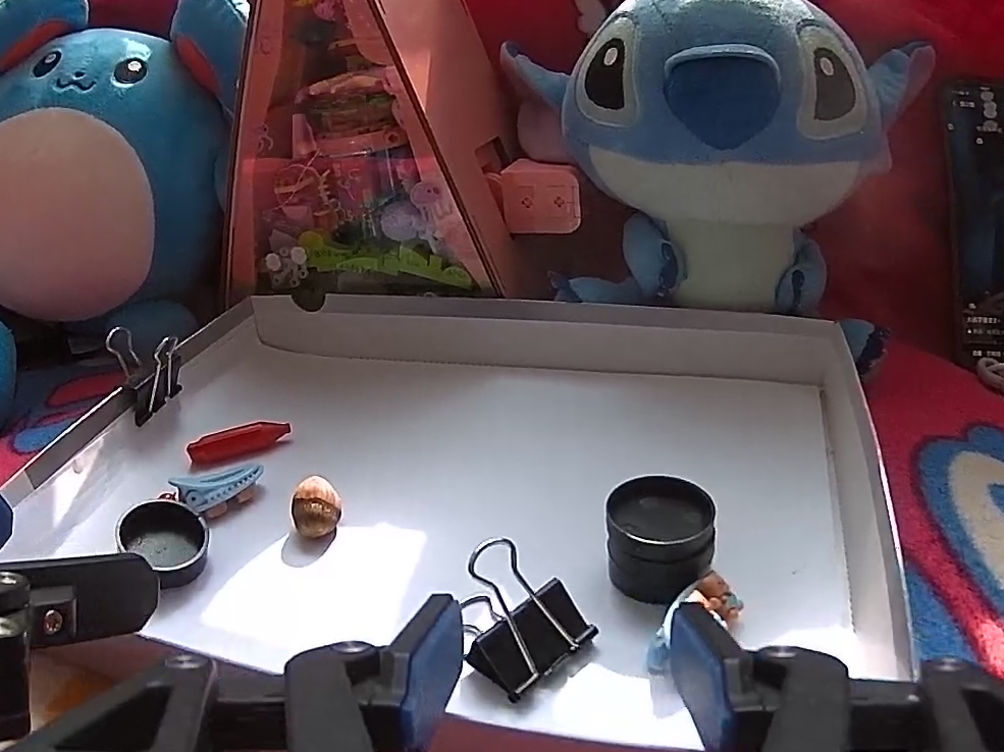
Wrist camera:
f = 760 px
Input: What's the 3D distance the black cap at (163, 543) to the white tray at (541, 331) in centimeters? Answer in a sentence.
Output: The Euclidean distance from the black cap to the white tray measures 19.2 cm.
Input: The nut is how far from the camera in centimeters? Answer in a sentence.
Output: The photo places the nut at a depth of 25.0 cm.
Input: Which of these is closer to the viewer: the black round tin or the white tray? Answer in a sentence.
Output: Between the black round tin and the white tray, the one that comes first in depth is the black round tin.
Input: depth of the black binder clip
Give it in centimeters. Answer in a sentence.
Output: The black binder clip is at a depth of 20.5 cm.
Input: how far the black round tin at (659, 535) from the black binder clip at (533, 635)
Give it in centimeters. Answer in a sentence.
Output: The estimated distance from the black binder clip to the black round tin is 5.0 cm.
